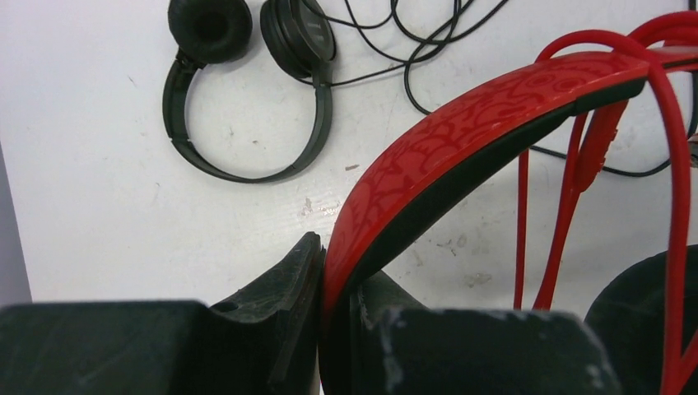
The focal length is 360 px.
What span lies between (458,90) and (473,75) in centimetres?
1.7

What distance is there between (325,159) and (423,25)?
14.3 cm

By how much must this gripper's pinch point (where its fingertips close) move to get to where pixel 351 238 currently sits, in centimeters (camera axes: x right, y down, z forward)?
(0.6, -0.8, -6.1)

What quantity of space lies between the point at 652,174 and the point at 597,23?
0.124 m

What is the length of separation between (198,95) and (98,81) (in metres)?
0.129

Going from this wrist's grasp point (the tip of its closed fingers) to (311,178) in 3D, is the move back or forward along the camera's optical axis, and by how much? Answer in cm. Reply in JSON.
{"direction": "forward", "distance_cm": 17.4}

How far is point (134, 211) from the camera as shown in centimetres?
36.7

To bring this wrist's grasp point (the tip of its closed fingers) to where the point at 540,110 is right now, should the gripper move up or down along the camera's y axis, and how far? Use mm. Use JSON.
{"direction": "up", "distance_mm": 35}

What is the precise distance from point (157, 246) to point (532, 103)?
0.373 meters

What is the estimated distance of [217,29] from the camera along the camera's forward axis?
30.6cm

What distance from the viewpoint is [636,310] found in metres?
0.144

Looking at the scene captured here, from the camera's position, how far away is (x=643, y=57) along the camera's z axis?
0.073 meters

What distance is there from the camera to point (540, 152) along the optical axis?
0.280 metres

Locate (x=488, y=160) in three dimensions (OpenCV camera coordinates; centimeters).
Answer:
(3.1, -0.9, 7.8)

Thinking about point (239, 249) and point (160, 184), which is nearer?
point (239, 249)

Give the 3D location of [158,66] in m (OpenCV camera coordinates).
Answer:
(-0.196, -0.141, 0.366)

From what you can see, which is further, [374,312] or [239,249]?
[239,249]

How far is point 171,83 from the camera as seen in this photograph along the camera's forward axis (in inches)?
12.90

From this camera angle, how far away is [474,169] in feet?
0.258

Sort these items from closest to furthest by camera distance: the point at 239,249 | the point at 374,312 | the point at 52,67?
the point at 374,312 < the point at 239,249 < the point at 52,67

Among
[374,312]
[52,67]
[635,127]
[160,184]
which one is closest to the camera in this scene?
[374,312]

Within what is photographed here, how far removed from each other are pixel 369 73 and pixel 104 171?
298 mm

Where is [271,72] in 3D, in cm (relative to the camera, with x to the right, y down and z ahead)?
(-7.2, -12.2, 33.6)

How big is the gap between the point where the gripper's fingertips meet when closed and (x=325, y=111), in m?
0.176

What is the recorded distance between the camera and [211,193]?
347mm

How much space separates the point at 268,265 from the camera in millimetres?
330
